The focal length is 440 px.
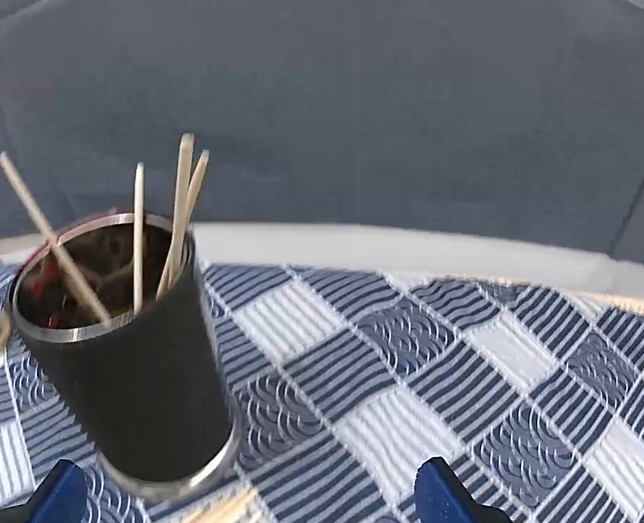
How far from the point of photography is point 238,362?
35.9 cm

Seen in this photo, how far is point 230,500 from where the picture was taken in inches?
10.21

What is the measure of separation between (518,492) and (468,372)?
0.112 meters

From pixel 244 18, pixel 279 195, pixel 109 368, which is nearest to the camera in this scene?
pixel 109 368

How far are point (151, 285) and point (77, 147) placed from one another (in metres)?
0.308

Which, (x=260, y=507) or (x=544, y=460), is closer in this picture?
(x=260, y=507)

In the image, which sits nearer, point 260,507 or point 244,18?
point 260,507

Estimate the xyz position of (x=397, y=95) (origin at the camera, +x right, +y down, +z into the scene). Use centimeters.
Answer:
(7.8, -16.3, 40.3)

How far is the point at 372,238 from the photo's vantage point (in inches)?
20.08

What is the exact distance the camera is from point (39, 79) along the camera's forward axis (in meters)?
0.391

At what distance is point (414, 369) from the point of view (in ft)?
1.170

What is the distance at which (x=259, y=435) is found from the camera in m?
0.304

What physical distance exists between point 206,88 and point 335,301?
24.7 cm

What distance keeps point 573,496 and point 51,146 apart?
63.7 cm

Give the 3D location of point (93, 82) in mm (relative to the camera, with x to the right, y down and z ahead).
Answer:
(-231, -206, 399)

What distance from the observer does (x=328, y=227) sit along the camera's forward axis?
50.6cm

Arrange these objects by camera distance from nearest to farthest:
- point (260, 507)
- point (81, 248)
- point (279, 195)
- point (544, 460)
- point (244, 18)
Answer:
point (81, 248) < point (260, 507) < point (544, 460) < point (244, 18) < point (279, 195)

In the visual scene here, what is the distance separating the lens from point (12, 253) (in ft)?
1.823

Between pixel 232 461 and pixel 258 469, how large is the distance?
0.020m

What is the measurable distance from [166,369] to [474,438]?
237mm

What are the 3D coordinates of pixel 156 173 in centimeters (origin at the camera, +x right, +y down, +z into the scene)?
(-18.5, -10.7, 47.1)

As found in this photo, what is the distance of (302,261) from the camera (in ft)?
1.597
